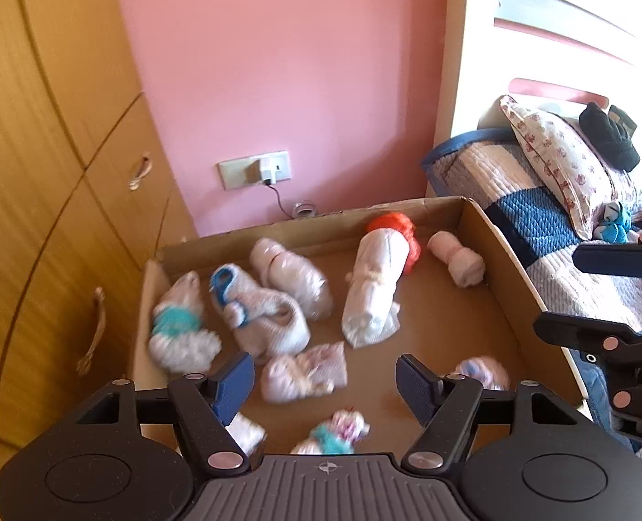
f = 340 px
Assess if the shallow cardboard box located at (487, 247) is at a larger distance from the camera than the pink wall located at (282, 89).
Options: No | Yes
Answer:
No
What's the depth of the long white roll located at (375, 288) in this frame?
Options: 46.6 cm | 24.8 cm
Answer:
24.8 cm
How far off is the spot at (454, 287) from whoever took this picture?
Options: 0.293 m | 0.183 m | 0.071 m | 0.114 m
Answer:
0.293 m
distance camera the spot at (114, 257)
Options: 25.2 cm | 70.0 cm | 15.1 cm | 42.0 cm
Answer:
42.0 cm
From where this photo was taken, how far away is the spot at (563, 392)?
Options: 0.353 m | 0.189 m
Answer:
0.189 m
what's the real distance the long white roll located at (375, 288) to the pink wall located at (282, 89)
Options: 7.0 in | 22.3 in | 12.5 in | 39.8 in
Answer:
22.3 in
